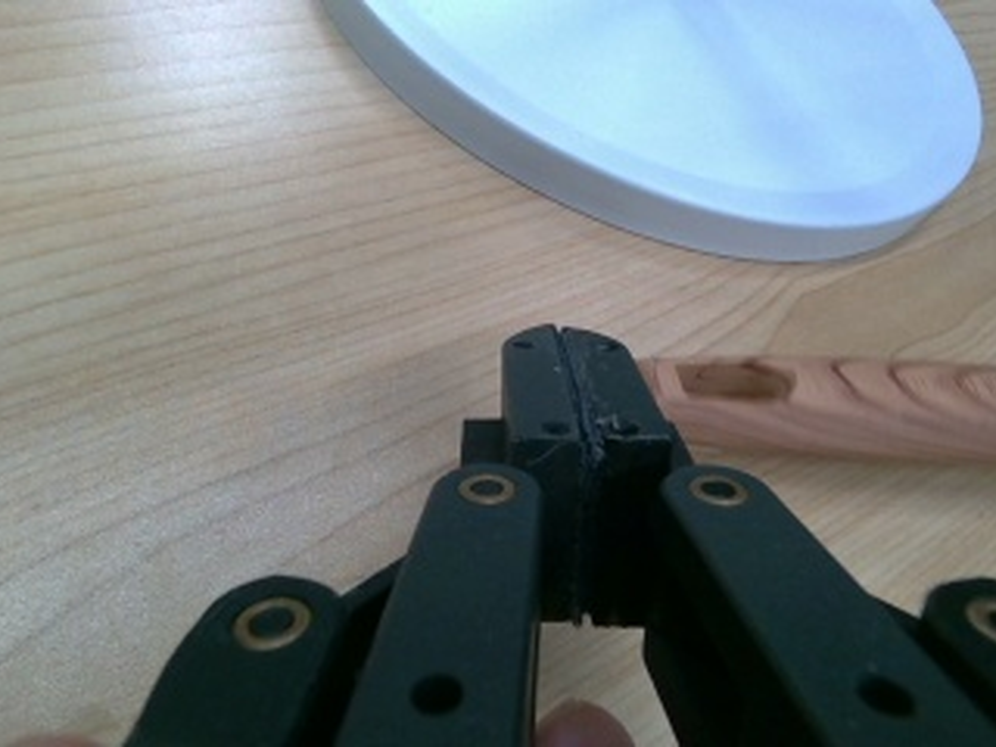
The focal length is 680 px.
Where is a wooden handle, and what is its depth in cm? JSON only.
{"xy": [795, 406], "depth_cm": 11.8}
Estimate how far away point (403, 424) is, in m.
0.113
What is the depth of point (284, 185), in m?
0.131
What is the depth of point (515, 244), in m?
0.139
